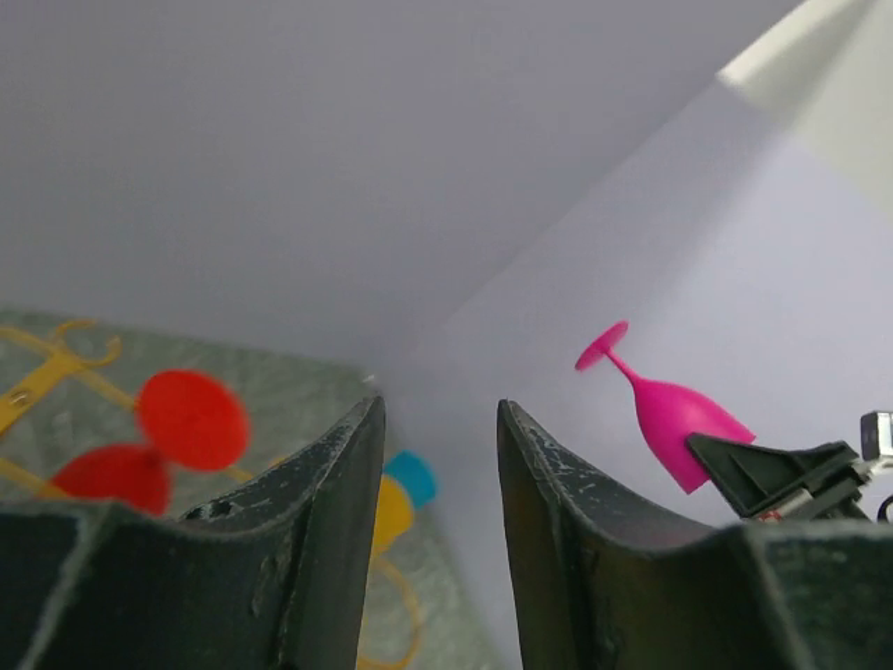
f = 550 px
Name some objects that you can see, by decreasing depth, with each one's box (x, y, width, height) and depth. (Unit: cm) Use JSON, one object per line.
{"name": "red round object", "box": [52, 444, 120, 71], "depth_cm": 36.8}
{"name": "red round object", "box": [135, 370, 115, 100], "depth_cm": 34.4}

